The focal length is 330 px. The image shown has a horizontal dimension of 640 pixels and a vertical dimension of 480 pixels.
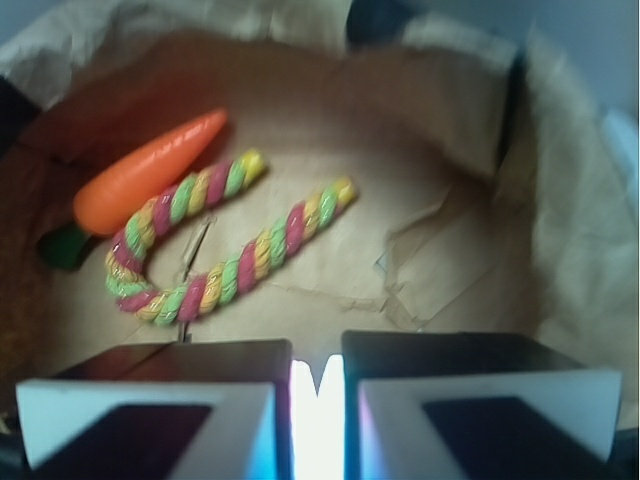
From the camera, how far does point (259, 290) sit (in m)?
0.174

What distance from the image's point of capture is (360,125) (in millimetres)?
169

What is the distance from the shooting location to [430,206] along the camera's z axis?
166 millimetres

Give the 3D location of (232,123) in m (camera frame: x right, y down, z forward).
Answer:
(-0.038, -0.064, 0.174)

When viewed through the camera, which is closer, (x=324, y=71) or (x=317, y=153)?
(x=324, y=71)

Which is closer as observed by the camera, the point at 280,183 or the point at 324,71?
the point at 324,71

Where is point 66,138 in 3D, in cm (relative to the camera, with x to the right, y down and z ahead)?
(-12.6, -5.6, 16.6)

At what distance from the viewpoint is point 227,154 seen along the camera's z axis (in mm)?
179

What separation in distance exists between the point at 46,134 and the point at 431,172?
0.647 feet

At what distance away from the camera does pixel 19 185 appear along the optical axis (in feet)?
0.529

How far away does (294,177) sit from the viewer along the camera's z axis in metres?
0.178

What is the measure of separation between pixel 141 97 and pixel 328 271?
0.410 feet

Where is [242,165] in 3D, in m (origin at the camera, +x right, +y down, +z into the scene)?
(-0.032, -0.041, 0.169)

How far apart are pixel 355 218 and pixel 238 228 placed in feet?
0.206

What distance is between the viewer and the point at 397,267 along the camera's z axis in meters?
0.164

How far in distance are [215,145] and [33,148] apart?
95mm

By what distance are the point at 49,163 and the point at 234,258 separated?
122mm

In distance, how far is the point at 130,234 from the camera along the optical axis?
0.539ft

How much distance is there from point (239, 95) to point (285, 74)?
0.089 ft

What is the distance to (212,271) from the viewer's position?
0.164 m
